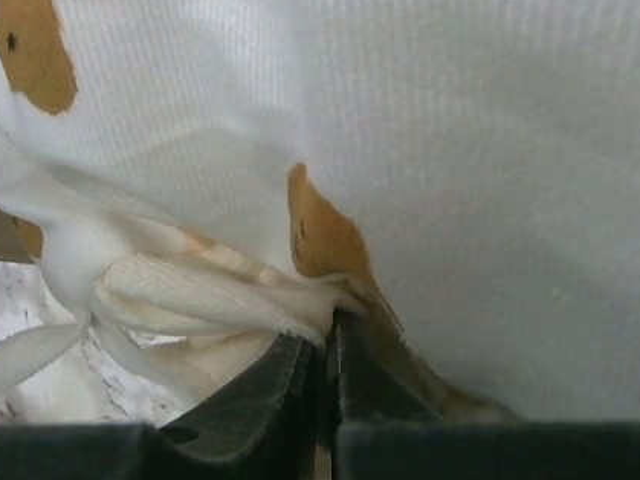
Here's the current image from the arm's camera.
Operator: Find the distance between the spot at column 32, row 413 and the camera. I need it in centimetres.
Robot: Roughly 41.9 centimetres
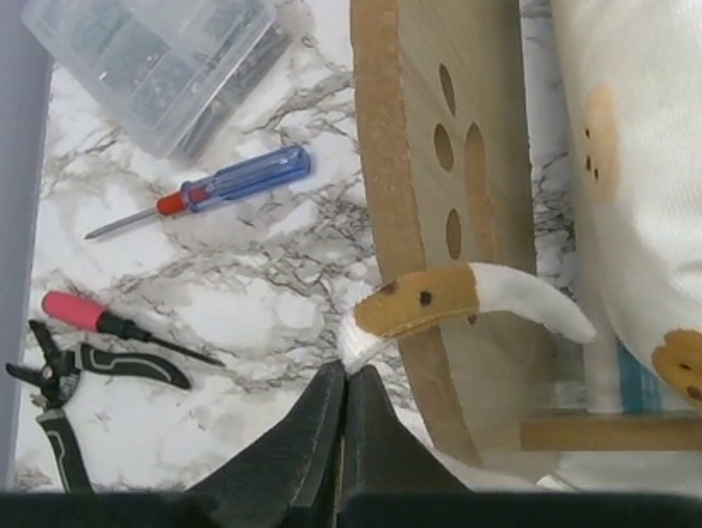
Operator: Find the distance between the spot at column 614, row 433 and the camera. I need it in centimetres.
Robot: Roughly 24.6 centimetres
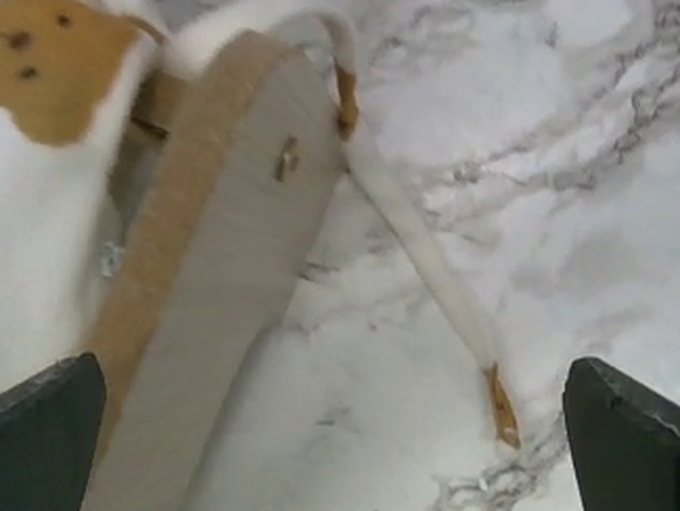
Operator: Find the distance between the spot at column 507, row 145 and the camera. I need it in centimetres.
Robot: Roughly 30.4 centimetres
